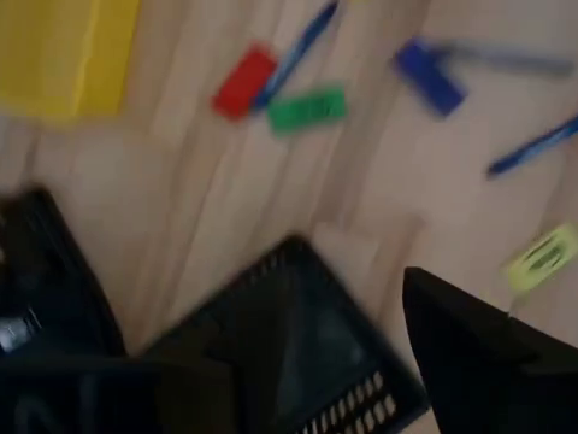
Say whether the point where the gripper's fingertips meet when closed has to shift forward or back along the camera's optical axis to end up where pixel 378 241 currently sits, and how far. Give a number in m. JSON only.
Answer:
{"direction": "forward", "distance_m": 0.136}

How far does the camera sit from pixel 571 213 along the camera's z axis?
23.5 centimetres

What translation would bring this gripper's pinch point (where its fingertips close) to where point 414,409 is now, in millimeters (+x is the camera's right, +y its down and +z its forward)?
(45, 77, 82)

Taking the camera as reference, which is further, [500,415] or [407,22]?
[407,22]

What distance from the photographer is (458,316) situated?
0.072 meters

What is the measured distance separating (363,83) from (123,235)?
7.10 inches

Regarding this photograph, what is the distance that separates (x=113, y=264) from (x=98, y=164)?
0.212ft

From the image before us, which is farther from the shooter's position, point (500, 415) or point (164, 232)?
point (164, 232)

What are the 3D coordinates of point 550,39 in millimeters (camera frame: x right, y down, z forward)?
(166, -113, 234)

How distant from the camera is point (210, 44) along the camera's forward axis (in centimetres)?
25.1

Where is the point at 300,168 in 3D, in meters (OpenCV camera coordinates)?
(0.008, -0.031, 0.247)

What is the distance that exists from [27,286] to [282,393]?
0.164 meters

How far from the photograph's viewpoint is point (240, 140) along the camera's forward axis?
250mm

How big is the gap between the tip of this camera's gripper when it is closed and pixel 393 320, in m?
0.151

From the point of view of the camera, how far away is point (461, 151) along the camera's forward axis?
239 mm

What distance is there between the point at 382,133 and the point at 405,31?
6.6cm

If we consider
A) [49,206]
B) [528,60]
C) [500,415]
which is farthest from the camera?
[49,206]

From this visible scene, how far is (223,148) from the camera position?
0.251 m

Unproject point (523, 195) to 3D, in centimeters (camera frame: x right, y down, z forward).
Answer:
(14.9, -1.4, 23.7)

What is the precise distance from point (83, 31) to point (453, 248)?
9.33 inches

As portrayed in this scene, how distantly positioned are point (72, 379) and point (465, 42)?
0.892ft

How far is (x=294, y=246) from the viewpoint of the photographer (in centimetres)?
19.8

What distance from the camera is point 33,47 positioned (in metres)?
0.256

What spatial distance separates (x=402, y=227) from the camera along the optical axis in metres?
0.243

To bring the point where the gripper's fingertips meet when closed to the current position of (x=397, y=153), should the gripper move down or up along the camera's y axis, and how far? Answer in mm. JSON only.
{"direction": "up", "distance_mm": 60}

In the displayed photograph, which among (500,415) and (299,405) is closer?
(500,415)

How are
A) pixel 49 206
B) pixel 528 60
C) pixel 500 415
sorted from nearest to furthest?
pixel 500 415
pixel 528 60
pixel 49 206
